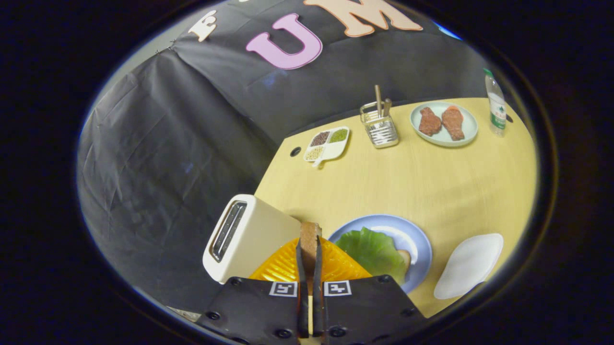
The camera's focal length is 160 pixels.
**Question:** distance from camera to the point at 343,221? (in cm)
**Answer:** It's roughly 32.3cm from the lens.

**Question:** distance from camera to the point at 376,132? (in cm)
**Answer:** It's roughly 35.7cm from the lens.

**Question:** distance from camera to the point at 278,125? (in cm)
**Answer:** It's roughly 79.0cm from the lens.

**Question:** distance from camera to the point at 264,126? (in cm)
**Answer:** It's roughly 81.5cm from the lens.

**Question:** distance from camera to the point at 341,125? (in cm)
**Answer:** It's roughly 56.5cm from the lens.

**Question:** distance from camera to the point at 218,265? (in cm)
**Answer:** It's roughly 18.5cm from the lens.

